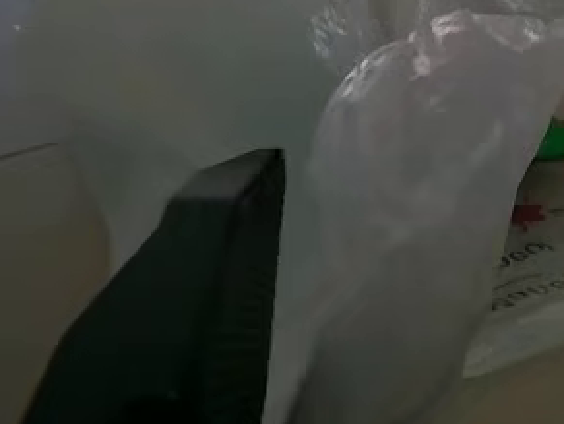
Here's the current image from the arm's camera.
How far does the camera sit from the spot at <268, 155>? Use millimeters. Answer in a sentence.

The camera is separated from the spot at <268, 155> by 87 mm.

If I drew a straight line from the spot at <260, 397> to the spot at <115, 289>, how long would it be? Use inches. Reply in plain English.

Straight-line distance, the spot at <260, 397> to the spot at <115, 289>: 0.8 in.

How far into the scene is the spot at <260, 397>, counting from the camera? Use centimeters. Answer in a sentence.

The estimated depth of the spot at <260, 397> from the camera is 8.0 cm.

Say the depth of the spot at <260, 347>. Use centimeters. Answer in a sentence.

The spot at <260, 347> has a depth from the camera of 8.0 cm.

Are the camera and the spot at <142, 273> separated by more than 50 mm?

Yes

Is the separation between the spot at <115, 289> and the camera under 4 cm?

No

